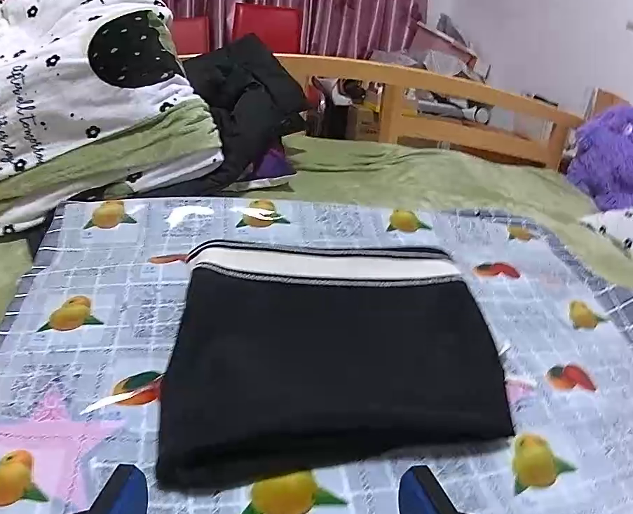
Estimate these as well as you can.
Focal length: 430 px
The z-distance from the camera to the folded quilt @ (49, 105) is 60.5 centimetres.
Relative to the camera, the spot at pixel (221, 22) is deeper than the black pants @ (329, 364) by 166.3 centimetres.
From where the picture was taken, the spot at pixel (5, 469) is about 26.9 centimetres away.
